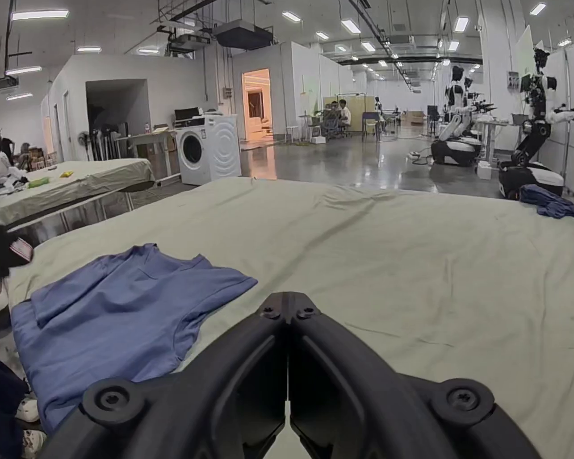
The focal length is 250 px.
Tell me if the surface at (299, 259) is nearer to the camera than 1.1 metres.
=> Yes.
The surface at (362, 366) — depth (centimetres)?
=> 6.8 centimetres.
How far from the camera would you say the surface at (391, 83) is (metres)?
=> 6.153 metres.
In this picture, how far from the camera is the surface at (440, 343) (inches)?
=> 11.8 inches.
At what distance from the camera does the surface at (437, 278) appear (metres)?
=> 0.432 metres.
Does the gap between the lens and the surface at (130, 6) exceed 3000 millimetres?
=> Yes.
